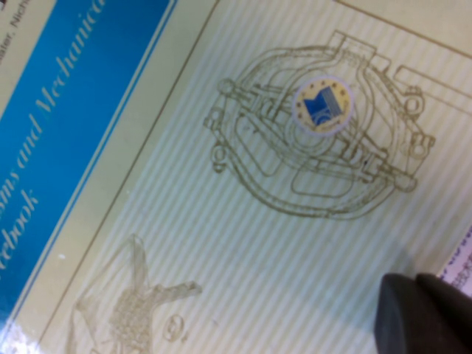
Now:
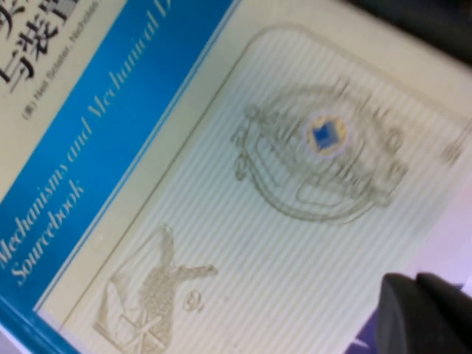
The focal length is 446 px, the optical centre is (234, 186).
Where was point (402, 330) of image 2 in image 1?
on the gripper
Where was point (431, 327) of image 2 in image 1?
on the gripper
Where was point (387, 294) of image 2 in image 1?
on the gripper
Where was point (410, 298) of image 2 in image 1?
on the gripper
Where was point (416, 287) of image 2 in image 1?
on the gripper
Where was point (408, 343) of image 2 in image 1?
on the gripper
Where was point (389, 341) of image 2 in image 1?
on the gripper
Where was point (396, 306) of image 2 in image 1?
on the gripper
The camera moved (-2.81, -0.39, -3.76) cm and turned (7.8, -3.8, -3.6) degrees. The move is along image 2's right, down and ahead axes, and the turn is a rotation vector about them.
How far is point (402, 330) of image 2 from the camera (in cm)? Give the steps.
In image 1: it moves with the camera, so can't triangulate
Depth by eye ≈ 9.0 cm
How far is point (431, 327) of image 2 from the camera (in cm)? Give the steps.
In image 1: it moves with the camera, so can't triangulate
Depth by eye ≈ 8.7 cm
